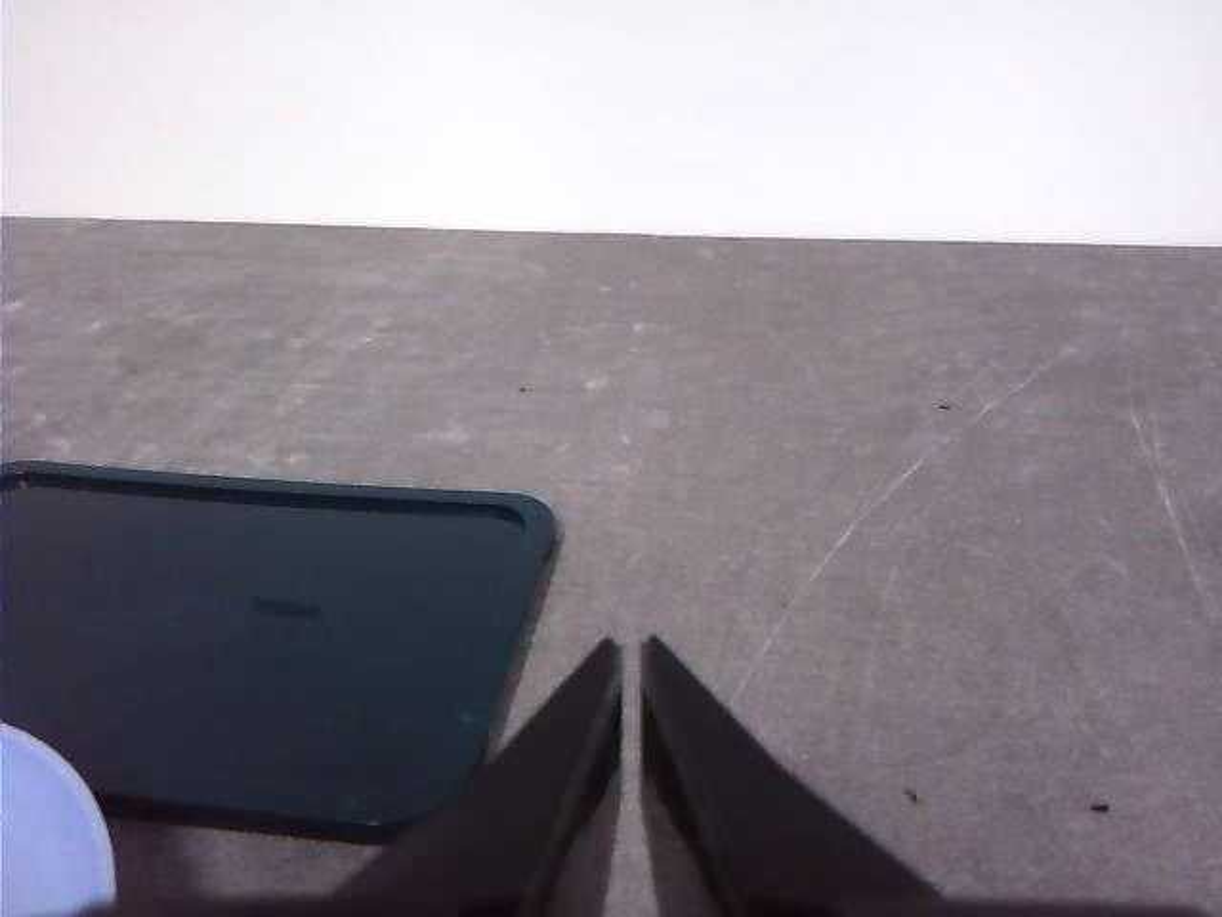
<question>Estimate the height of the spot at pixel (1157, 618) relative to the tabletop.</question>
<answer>0.0 cm.</answer>
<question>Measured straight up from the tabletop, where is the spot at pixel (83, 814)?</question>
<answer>2.3 cm.</answer>
